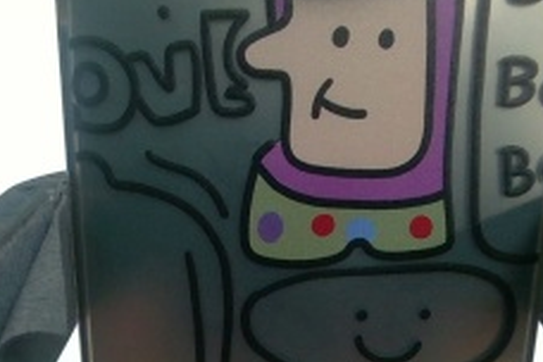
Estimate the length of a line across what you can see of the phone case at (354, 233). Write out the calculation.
Physical span ≈ 7.2 cm
Edge pixels: (77, 233), (539, 233)
Span in pixels = 539 - 77 = 462 px
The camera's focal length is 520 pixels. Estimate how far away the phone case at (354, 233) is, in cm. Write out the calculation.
Depth = focal length * physical span / span in pixels = 520 * 7.2 / 462 = 8.1 cm
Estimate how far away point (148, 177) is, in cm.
7.6
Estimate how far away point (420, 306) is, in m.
0.082
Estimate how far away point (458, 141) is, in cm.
7.7
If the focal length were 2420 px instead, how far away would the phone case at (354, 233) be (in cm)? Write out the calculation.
Depth = focal length * physical span / span in pixels = 2420 * 7.2 / 462 = 37.7 cm
